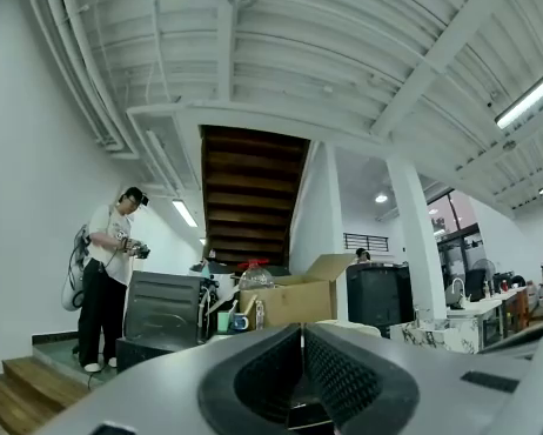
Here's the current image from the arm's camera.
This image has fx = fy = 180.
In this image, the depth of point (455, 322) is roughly two feet.
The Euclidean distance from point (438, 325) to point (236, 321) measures five feet.
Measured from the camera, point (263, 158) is seven feet away.
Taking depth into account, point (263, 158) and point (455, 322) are eight feet apart.
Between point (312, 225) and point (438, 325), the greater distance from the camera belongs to point (312, 225).
